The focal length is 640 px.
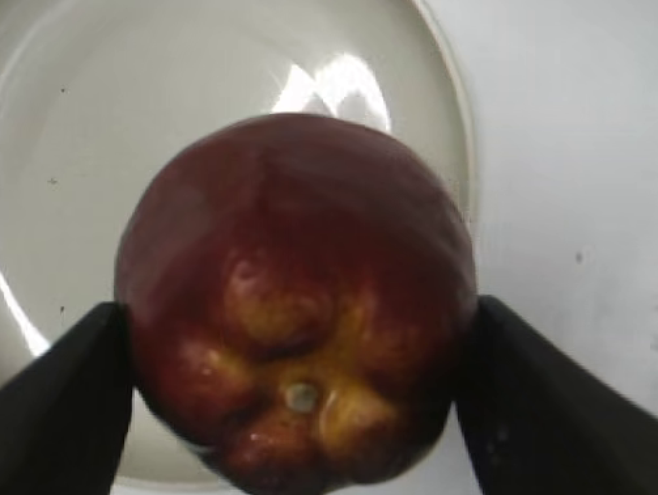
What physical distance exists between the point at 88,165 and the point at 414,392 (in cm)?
17.7

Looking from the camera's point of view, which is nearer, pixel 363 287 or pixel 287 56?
pixel 363 287

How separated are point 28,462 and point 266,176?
0.052 m

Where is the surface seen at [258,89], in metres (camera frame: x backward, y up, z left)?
(-0.218, 0.054, 0.024)

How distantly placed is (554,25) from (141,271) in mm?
168

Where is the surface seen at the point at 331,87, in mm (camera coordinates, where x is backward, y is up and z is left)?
(-217, 55, -1)

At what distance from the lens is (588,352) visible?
0.224 m

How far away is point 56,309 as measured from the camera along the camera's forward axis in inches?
9.45

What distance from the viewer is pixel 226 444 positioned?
9.6 cm

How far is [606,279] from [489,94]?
7.3 cm

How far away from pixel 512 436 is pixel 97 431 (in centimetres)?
6.3

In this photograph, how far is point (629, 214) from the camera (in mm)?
216

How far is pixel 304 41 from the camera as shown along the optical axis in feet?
0.703

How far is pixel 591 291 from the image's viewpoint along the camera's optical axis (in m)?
0.222

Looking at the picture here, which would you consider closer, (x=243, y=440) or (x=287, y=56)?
(x=243, y=440)

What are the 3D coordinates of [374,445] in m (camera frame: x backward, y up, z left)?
(-0.096, -0.029, -0.007)

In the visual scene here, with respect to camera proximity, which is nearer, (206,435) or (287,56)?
(206,435)

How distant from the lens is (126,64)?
22.6 cm

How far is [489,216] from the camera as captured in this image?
223 mm

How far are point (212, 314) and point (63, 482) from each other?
0.097 ft

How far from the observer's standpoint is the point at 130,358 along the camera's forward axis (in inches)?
4.28
